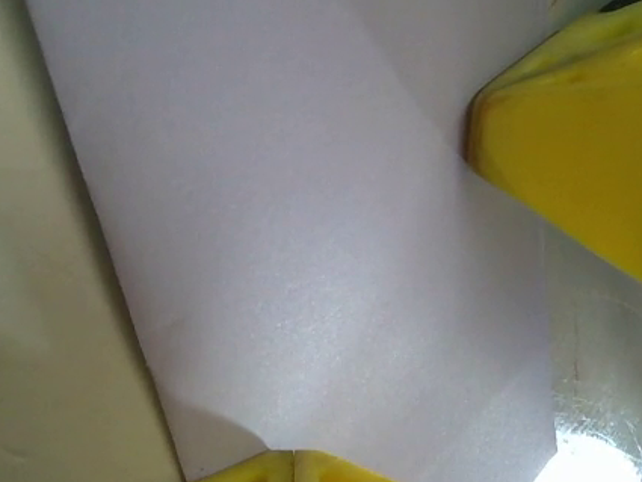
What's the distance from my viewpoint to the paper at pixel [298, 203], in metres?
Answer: 0.082 m
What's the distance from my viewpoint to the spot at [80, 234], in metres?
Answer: 0.060 m
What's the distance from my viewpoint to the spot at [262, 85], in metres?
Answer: 0.073 m
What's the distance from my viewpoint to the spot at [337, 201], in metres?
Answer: 0.088 m
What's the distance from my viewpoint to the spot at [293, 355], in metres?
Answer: 0.088 m
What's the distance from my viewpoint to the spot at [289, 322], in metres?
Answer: 0.086 m
